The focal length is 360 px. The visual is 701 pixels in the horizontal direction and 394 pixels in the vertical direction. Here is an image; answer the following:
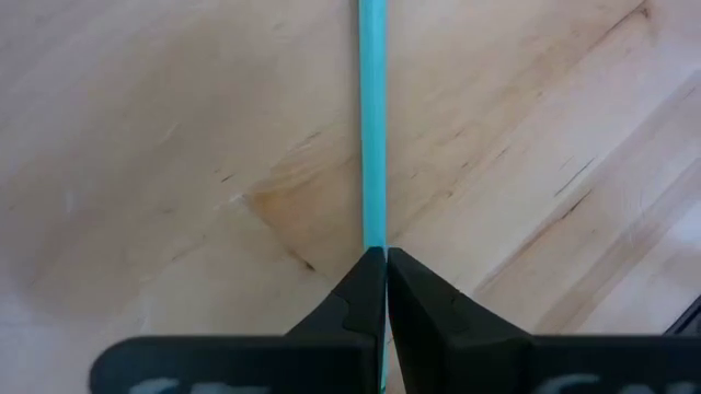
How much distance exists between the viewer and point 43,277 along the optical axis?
3.27 inches

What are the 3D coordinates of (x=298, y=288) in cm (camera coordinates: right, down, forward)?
(-1.7, 2.7, 11.0)

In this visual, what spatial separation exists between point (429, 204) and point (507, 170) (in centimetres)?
3.4

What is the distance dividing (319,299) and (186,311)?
39 millimetres

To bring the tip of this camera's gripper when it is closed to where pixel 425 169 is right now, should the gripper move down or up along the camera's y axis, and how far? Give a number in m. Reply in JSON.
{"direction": "up", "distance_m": 0.029}

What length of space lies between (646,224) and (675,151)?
0.119 ft

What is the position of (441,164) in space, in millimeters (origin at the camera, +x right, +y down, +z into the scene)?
(29, -12, 116)

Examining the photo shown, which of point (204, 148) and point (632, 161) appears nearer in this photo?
point (204, 148)

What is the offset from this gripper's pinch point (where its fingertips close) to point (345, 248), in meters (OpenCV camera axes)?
(-0.013, -0.004, 0.002)

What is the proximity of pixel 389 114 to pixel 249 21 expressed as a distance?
4.4 cm

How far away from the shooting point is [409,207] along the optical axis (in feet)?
0.382

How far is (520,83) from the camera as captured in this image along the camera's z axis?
4.67 inches

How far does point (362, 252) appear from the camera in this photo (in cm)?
11.4

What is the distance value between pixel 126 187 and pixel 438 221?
93 millimetres

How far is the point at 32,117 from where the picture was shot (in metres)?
0.074

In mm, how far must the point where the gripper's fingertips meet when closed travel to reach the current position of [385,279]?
26

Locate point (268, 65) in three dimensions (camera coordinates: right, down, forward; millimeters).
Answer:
(-21, -34, 88)

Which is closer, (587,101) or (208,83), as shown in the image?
(208,83)

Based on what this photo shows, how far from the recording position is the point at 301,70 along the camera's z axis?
91 mm

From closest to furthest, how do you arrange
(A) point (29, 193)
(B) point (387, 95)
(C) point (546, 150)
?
(A) point (29, 193) < (B) point (387, 95) < (C) point (546, 150)

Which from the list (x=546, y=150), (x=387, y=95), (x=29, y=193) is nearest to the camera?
(x=29, y=193)

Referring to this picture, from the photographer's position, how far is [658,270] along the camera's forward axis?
0.624 feet

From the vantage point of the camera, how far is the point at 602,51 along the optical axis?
12.8 cm

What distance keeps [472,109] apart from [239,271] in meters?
0.088

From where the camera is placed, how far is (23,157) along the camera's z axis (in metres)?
0.075

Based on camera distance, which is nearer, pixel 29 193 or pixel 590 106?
pixel 29 193

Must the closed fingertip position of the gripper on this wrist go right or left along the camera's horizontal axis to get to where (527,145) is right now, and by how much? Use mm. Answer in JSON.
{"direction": "right", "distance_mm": 53}
